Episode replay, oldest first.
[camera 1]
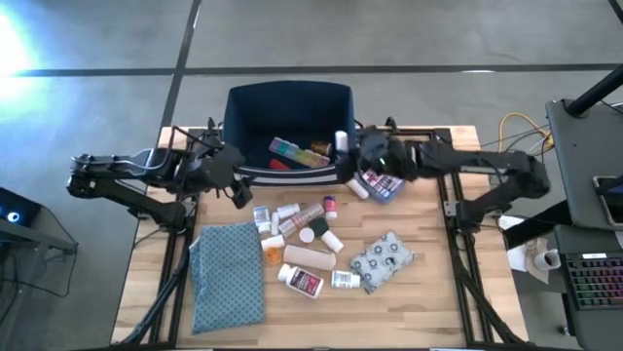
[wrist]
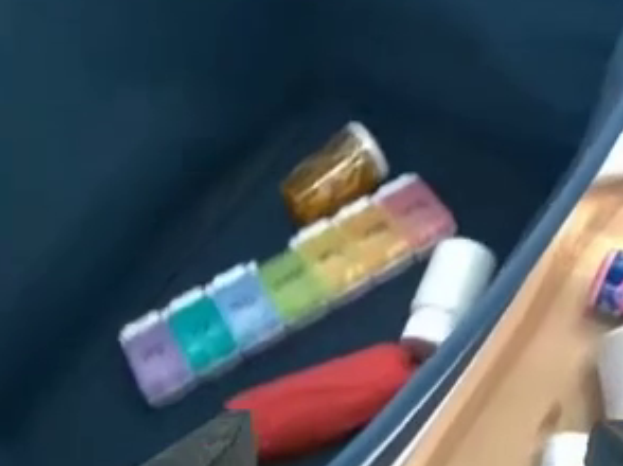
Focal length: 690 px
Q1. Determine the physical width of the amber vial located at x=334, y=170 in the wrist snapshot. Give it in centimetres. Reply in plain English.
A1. The amber vial located at x=334, y=170 in the wrist snapshot has a width of 4.1 centimeters.

